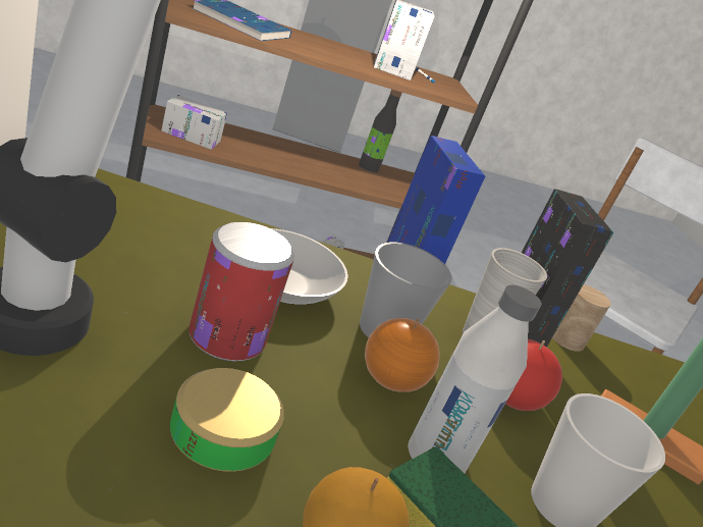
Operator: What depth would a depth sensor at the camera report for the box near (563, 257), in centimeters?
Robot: Around 73.4 cm.
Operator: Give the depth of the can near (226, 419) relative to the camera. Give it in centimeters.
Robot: Around 51.7 cm.
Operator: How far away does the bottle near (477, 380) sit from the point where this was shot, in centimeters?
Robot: Around 53.6 cm.
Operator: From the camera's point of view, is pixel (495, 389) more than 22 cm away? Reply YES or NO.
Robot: YES.
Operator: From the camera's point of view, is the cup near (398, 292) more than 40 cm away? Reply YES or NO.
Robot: YES.
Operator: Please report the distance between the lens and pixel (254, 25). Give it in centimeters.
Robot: Around 152.3 cm.
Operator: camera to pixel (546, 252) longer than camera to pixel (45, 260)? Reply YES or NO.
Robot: YES.
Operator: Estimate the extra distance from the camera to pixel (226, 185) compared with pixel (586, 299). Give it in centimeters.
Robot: Around 205.7 cm.
